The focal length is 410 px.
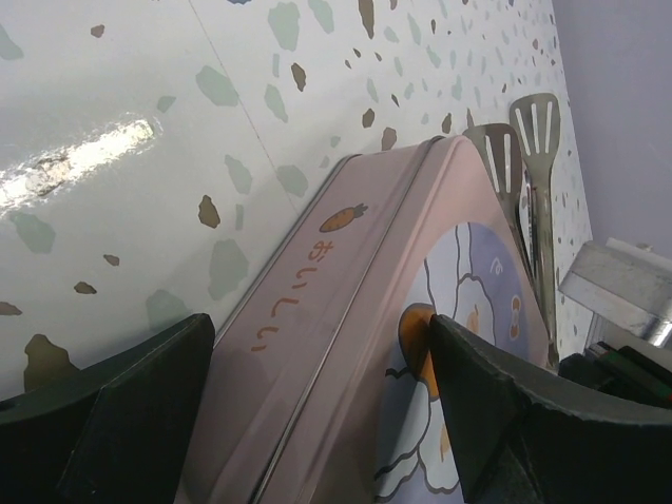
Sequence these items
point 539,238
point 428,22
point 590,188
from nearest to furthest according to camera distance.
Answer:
point 428,22, point 539,238, point 590,188

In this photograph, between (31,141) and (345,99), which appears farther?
(345,99)

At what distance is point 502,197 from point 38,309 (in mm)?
291

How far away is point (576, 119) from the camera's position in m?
0.567

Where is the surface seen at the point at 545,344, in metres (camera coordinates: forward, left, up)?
(0.258, -0.134, -0.059)

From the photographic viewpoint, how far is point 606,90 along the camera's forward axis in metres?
0.538

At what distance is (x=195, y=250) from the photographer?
6.06 inches

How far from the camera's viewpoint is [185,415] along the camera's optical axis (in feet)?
0.393

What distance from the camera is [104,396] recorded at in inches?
3.14

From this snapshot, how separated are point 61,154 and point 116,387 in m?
0.079

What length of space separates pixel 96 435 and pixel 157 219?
0.273 ft

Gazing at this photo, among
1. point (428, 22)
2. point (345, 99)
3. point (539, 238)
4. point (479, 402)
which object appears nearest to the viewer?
point (479, 402)

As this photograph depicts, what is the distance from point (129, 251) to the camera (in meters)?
0.137

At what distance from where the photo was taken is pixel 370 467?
11.9 centimetres

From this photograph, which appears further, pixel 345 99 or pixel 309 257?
pixel 345 99

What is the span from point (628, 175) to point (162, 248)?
0.664 m

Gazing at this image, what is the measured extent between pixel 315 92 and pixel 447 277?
0.362 ft

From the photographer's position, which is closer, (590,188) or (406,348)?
(406,348)

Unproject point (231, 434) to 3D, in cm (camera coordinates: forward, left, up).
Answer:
(11.9, 3.0, -5.3)

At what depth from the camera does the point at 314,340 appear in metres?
0.129

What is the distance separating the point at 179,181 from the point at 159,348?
0.221 ft

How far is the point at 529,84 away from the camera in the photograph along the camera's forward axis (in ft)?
1.406

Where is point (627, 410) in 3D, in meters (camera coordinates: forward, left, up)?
(0.063, -0.046, -0.025)
